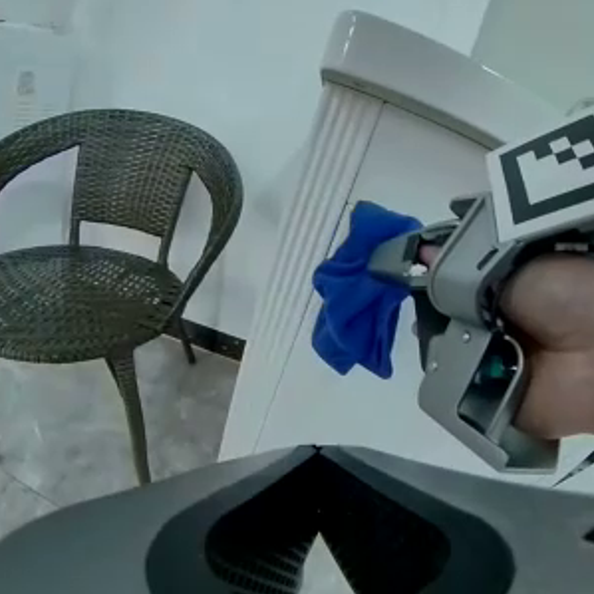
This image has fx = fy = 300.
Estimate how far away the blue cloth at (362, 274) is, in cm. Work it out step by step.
True size: about 15.4 cm
Edges: (342, 374), (377, 205)
Size in the image = sqrt((377 - 342)^2 + (374 - 205)^2) = 173 px
Distance from the camera = focal length * true size / size in the image = 300 * 15.4 / 173 = 26.7 cm
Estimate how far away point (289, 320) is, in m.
0.324
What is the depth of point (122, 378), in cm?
37.0
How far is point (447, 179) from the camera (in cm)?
24.7
